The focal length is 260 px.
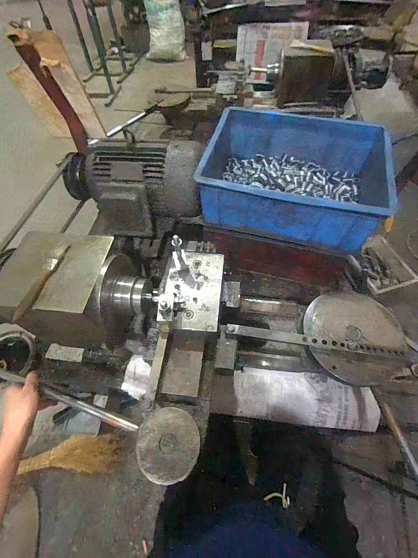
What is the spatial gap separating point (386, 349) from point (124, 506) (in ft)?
3.997

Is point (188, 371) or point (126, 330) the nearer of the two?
point (188, 371)

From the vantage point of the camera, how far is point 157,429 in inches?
16.40

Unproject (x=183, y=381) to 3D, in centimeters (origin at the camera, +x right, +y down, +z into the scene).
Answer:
(-4.6, 18.6, 46.6)

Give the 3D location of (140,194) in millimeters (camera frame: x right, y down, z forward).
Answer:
(-164, -202, 617)

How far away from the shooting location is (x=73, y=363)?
0.659 meters

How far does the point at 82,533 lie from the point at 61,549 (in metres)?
0.078

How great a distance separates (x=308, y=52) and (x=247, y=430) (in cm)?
131.9

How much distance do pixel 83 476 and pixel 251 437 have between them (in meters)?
0.970

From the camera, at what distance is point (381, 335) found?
509mm

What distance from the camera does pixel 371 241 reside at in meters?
0.790

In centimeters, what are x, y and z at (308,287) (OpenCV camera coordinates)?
(27.7, 2.5, 71.8)

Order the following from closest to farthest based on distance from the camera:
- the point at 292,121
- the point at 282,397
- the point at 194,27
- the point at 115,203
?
the point at 282,397 → the point at 115,203 → the point at 292,121 → the point at 194,27

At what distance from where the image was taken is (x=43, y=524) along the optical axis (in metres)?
1.037

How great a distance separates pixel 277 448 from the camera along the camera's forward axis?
564 mm

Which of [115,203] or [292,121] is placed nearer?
[115,203]

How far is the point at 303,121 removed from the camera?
2.325 feet

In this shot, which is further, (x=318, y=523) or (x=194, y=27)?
(x=194, y=27)

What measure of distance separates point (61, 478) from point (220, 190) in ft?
4.454

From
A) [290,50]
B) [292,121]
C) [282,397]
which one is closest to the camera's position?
[282,397]

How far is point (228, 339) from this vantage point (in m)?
0.521

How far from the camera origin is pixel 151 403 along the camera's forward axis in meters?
0.434

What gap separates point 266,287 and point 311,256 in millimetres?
153
